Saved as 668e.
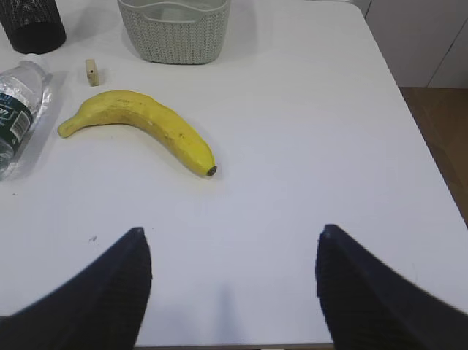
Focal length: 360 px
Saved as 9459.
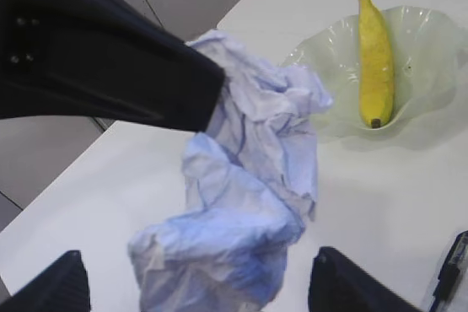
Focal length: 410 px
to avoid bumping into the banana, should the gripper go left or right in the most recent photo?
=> left
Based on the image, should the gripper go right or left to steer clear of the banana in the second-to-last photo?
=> right
